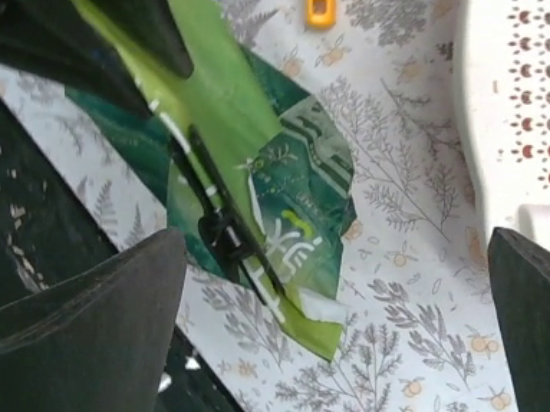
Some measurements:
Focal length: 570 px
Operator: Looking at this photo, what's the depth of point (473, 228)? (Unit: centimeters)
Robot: 42.8 centimeters
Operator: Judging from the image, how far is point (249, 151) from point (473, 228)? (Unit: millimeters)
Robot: 211 millimeters
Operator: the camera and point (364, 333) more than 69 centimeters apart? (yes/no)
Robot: no
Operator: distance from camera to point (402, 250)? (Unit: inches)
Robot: 17.2 inches
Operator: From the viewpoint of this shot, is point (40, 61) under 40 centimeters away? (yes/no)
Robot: yes
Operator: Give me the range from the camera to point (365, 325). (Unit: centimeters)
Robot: 44.1 centimeters
